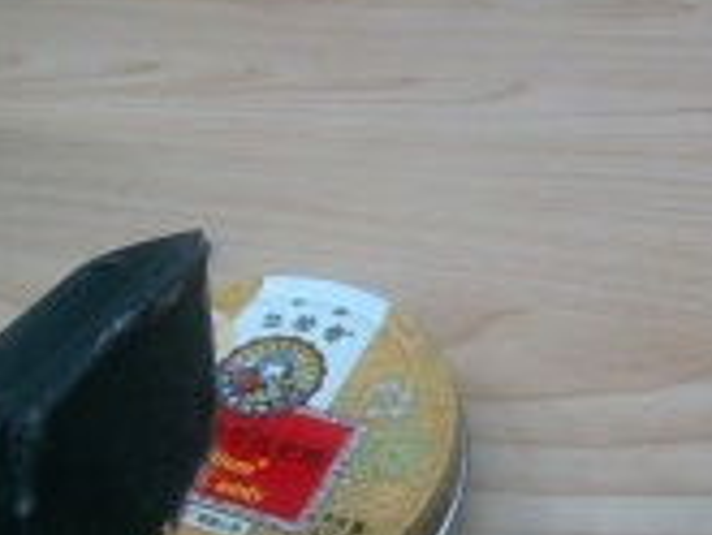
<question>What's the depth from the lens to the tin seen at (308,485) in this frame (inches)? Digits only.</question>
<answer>5.4</answer>
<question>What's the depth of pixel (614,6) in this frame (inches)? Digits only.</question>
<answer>12.1</answer>
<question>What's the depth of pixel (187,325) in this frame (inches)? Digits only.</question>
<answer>3.7</answer>
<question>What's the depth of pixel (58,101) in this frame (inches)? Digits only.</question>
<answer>11.6</answer>
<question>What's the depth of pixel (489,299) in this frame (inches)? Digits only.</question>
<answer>7.8</answer>
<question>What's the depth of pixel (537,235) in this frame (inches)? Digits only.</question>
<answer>8.4</answer>
